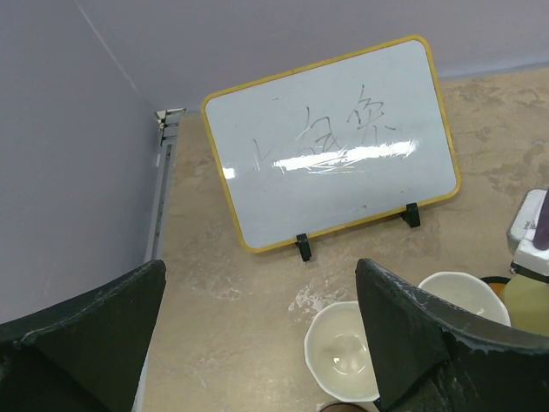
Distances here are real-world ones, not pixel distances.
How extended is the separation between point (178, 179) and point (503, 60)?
56.9cm

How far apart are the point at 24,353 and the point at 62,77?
451mm

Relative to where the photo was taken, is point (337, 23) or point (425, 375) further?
point (337, 23)

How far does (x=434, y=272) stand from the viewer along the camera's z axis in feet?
1.387

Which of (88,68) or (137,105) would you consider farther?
(137,105)

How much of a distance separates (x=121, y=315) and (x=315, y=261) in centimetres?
36.8

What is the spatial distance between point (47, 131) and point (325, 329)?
15.54 inches

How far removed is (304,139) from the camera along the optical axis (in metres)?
0.434

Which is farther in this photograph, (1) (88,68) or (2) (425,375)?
(1) (88,68)

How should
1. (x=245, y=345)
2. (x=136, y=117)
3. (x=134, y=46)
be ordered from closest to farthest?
(x=245, y=345) → (x=134, y=46) → (x=136, y=117)

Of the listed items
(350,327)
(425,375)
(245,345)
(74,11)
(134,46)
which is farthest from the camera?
(134,46)

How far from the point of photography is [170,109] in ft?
2.129

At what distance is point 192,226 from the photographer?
512mm

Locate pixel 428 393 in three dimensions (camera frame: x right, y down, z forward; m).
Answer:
(0.036, 0.044, 0.078)

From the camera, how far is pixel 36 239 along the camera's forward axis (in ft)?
1.156

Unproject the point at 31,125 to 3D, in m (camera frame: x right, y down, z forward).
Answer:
(-0.261, -0.086, 0.363)

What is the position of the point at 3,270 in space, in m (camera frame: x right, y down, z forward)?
(-0.252, 0.060, 0.314)

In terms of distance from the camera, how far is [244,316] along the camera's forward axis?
17.29 inches

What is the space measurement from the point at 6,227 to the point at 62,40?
249 millimetres

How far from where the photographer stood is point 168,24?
494 millimetres

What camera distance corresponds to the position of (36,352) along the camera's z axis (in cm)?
6.7

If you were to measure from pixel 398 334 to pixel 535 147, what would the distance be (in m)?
0.522

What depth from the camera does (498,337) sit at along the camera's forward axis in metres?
0.064
